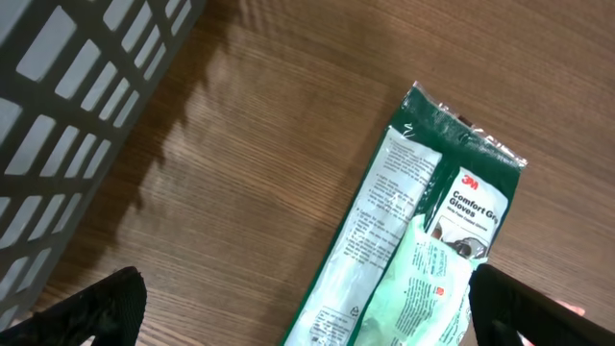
The grid at (88, 49) appears at a camera distance of 0.13m.
In the left-right direction, the packet at (438, 159) is displaced from the claw by 0.11m to the right.
Pointing the TCP at the grid at (88, 49) means moving it in the image up.
The left/right gap between the gripper fingers and the grid at (88, 49) measures 0.10m to the left.
